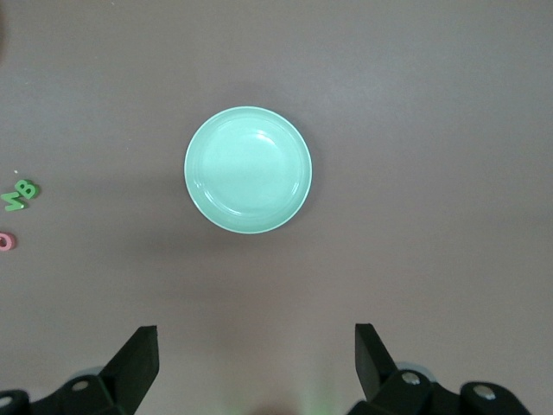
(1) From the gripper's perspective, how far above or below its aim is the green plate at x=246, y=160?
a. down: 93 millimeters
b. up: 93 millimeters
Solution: b.
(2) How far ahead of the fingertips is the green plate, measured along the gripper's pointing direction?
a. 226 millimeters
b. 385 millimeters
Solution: b.
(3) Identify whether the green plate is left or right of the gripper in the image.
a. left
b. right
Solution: a.
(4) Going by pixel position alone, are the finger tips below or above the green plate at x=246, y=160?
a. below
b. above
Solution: a.
